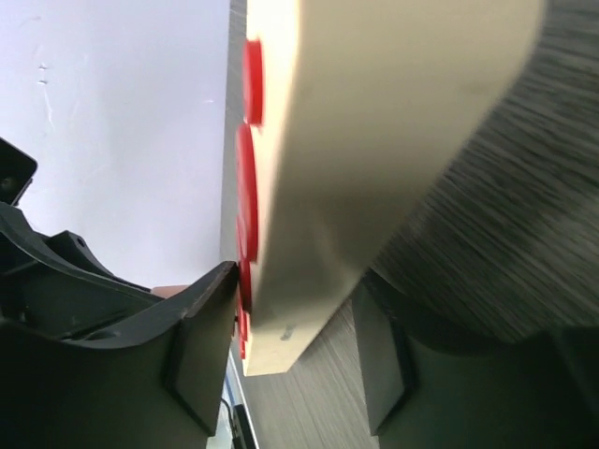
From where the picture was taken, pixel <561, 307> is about 8.3 cm away.
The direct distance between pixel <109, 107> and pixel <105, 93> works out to 1.5 cm.
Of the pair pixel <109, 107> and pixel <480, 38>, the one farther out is pixel <109, 107>.
